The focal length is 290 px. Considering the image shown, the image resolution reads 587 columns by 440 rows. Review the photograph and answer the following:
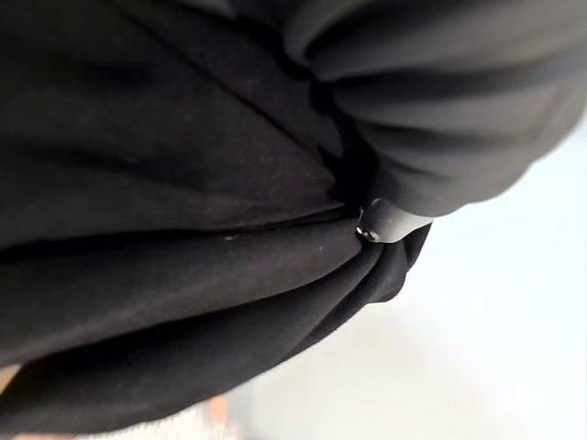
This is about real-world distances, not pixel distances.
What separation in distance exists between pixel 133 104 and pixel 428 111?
0.059 meters

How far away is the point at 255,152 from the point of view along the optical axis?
0.238ft

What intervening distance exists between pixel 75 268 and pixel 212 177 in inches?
1.27

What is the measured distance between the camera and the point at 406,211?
0.284 feet

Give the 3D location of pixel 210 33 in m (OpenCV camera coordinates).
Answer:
(-0.019, -0.044, 0.062)

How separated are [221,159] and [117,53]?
0.027 meters

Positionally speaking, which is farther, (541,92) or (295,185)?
(295,185)

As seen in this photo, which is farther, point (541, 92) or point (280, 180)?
point (280, 180)

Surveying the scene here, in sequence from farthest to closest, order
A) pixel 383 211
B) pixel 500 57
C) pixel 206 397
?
pixel 383 211, pixel 206 397, pixel 500 57

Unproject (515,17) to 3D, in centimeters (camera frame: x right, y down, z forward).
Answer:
(3.5, -3.5, 4.6)

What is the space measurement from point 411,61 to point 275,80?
0.115 ft

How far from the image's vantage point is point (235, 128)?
69 mm

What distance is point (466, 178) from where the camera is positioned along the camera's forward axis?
74 mm

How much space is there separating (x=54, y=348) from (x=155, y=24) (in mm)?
63

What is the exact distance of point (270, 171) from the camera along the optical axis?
0.076 metres

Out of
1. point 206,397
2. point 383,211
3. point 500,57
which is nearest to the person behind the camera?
point 500,57

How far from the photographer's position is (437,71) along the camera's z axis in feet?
0.179

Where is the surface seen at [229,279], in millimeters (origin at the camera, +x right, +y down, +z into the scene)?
(-16, 10, 67)

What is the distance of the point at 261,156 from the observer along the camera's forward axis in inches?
2.91

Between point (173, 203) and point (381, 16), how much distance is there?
5.4 cm

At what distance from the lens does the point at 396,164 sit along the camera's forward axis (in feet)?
0.253

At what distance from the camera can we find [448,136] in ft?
0.212
